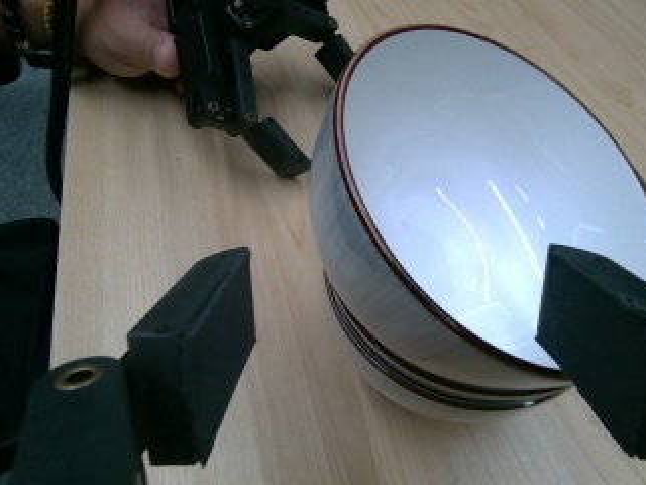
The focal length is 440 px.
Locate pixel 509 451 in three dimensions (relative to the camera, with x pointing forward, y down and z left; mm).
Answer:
(187, 93, -83)

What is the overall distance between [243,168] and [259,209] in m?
0.035

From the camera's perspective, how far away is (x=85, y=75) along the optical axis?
0.332 meters

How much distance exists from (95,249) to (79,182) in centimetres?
5.2

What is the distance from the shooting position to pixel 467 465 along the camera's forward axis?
0.184 metres

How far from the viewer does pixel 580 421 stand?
7.66 inches

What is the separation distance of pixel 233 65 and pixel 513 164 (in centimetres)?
16.2

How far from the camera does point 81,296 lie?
0.753ft

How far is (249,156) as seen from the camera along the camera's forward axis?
0.947 feet

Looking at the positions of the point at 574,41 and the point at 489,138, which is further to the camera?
the point at 574,41

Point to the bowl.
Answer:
[459, 213]

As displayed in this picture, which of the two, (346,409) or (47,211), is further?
(47,211)

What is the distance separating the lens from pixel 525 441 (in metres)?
0.190

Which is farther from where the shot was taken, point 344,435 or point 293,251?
point 293,251

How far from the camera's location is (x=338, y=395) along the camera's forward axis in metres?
0.202

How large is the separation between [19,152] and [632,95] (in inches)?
54.54

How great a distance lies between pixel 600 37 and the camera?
0.396 meters

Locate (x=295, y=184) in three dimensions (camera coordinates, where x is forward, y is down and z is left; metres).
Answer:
(0.276, -0.036, 0.016)
